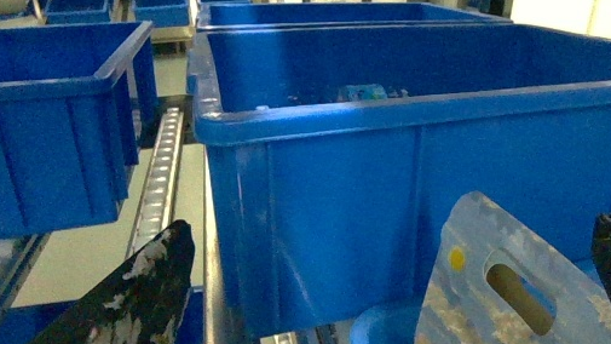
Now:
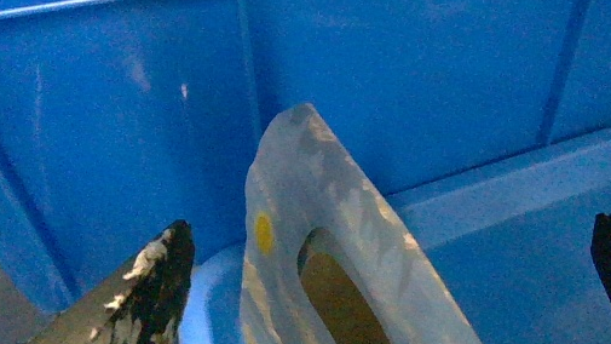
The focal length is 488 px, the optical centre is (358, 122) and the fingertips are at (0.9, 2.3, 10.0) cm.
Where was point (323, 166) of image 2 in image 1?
[497, 219]
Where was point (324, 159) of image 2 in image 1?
[497, 216]
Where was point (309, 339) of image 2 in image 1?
[492, 309]
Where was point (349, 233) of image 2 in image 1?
[517, 249]
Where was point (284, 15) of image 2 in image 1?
[443, 145]
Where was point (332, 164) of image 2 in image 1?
[502, 218]
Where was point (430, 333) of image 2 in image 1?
[568, 283]
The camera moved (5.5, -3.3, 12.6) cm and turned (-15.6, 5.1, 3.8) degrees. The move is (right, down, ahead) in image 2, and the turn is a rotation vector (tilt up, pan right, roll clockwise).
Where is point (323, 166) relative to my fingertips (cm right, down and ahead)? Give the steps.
In image 1: (497, 219)
Lens distortion: small
With the camera's turn undone = (497, 219) rotated by (15.6, -5.1, -3.8) degrees = (451, 77)
Shift in x = 451 − 323 = 128 px
Pixels from centre = 451 − 358 = 93 px
Depth = (focal length × move right − pixels from centre × move ahead) / shift = (488 × 5.5 − 93 × 12.6) / 128 = (2684 − 1171.8) / 128 = 1512.2 / 128 = 11.8 cm
Right of the camera = (x − centre x) × depth / focal length = (323 − 358) × 11.8 / 488 = -0.8 cm
Down from the camera = (y − centre y) × depth / focal length = (166 − 122) × 11.8 / 488 = 1.1 cm
From the fingertips = (right, down, depth) − fingertips = (-0.8, 1.1, 11.8) − (0.9, 2.3, 10.0) = (-1.7, -1.2, 1.8) cm
Between the fingers? no
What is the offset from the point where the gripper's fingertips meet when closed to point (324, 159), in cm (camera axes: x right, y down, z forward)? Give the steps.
In image 1: (497, 216)
Lens distortion: small
With the camera's turn undone = (497, 216) rotated by (15.6, -5.1, -3.8) degrees = (451, 74)
Shift in x = 451 − 324 = 127 px
Pixels from centre = 451 − 358 = 93 px
Depth = (focal length × move right − pixels from centre × move ahead) / shift = (488 × 5.5 − 93 × 12.6) / 127 = (2684 − 1171.8) / 127 = 1512.2 / 127 = 11.9 cm
Right of the camera = (x − centre x) × depth / focal length = (324 − 358) × 11.9 / 488 = -0.8 cm
Down from the camera = (y − centre y) × depth / focal length = (159 − 122) × 11.9 / 488 = 0.9 cm
From the fingertips = (right, down, depth) − fingertips = (-0.8, 0.9, 11.9) − (0.9, 2.3, 10.0) = (-1.7, -1.4, 1.9) cm
Between the fingers? no
